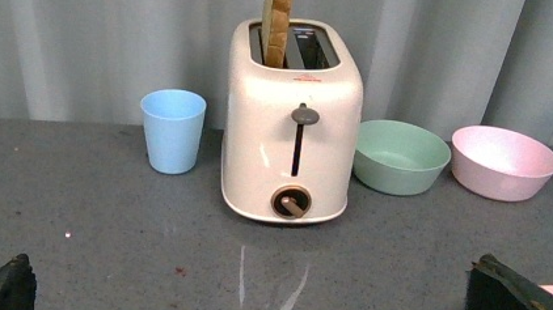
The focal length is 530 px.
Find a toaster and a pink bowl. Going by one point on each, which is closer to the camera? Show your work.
Toaster: pixel (294, 117), depth ≈ 45.7 cm
Pink bowl: pixel (503, 153), depth ≈ 69.1 cm
Comparison: 45.7 < 69.1
Closer: toaster
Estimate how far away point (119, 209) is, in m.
0.59
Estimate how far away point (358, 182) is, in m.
0.65
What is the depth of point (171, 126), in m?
0.61
